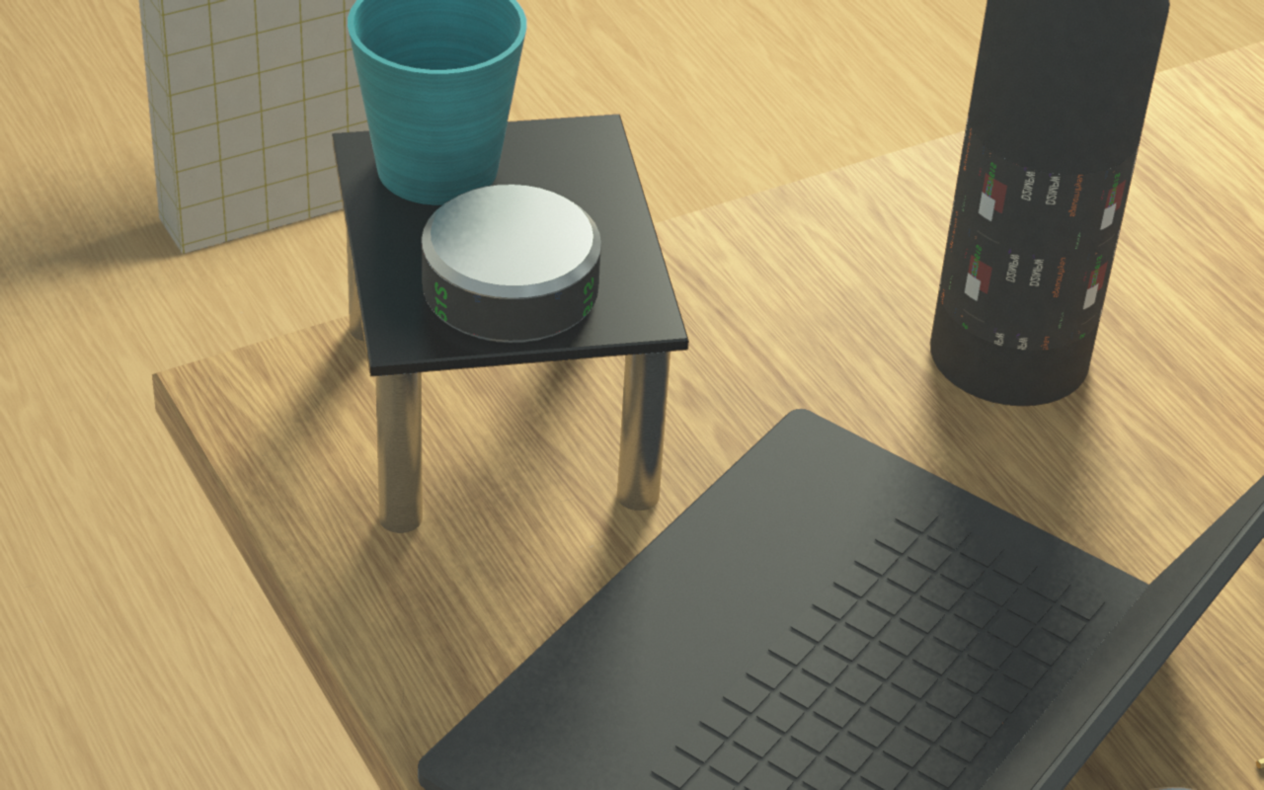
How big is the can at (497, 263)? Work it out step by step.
Physical span ≈ 8.3 cm
Edges: (422, 263), (599, 263)
Span in the image = 599 - 422 = 177 px
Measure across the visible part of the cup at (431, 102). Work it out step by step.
Physical span ≈ 7.2 cm
Edges: (363, 102), (511, 102)
Span in the image = 511 - 363 = 148 px
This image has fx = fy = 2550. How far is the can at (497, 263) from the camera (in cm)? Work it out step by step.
Distance from the camera = focal length * physical span / span in the image = 2550 * 8.3 / 177 = 119.6 cm
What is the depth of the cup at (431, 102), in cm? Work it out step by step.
Distance from the camera = focal length * physical span / span in the image = 2550 * 7.2 / 148 = 124.1 cm
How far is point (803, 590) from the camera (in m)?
1.244
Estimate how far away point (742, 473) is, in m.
1.303
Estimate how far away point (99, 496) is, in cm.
238.8
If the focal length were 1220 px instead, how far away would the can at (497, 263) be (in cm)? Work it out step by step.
Distance from the camera = focal length * physical span / span in the image = 1220 * 8.3 / 177 = 57.2 cm
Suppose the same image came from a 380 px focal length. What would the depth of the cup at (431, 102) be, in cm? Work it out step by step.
Distance from the camera = focal length * physical span / span in the image = 380 * 7.2 / 148 = 18.5 cm
